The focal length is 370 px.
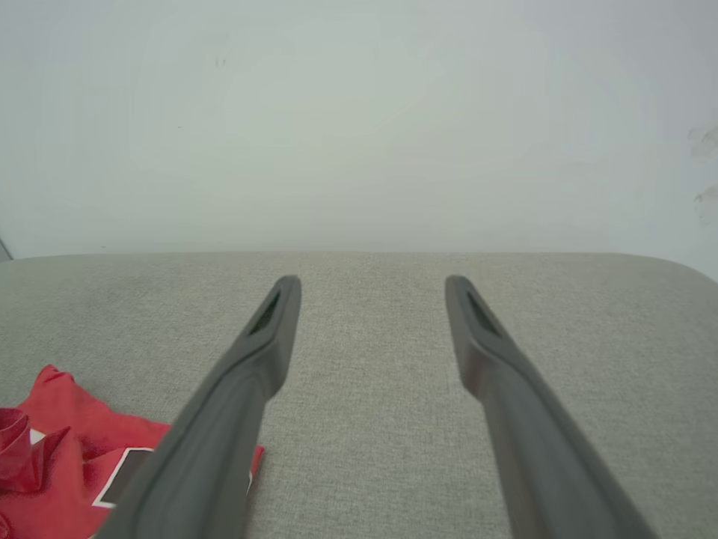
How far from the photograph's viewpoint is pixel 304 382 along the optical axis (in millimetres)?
295

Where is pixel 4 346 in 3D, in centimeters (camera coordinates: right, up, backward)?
(-36.7, -8.0, -37.5)

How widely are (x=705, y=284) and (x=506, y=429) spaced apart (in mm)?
497

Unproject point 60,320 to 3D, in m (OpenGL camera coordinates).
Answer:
(-0.333, -0.056, -0.409)

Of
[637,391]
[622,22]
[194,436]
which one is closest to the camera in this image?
[194,436]

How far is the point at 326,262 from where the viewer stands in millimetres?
483

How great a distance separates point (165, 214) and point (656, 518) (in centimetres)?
79.7

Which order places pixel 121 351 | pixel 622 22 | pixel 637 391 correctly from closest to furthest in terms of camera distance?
pixel 637 391
pixel 121 351
pixel 622 22

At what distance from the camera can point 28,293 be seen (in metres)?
0.480

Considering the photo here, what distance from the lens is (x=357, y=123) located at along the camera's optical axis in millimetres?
572

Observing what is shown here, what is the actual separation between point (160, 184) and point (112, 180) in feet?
0.339

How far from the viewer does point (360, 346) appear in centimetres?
32.6

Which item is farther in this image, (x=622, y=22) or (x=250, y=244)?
(x=250, y=244)

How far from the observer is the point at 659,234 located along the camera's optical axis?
57.9cm

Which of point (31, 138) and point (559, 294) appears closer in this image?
point (559, 294)

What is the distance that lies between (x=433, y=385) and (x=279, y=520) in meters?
0.137

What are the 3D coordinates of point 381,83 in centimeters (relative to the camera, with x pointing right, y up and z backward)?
(3.3, 27.5, -53.8)

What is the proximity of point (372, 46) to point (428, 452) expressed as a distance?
20.38 inches

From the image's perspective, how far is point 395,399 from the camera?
0.275m

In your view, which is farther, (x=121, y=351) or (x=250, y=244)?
(x=250, y=244)

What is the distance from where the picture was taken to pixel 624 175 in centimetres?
54.5

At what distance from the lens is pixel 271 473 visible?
0.776 feet

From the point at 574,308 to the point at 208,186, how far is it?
61.1 cm
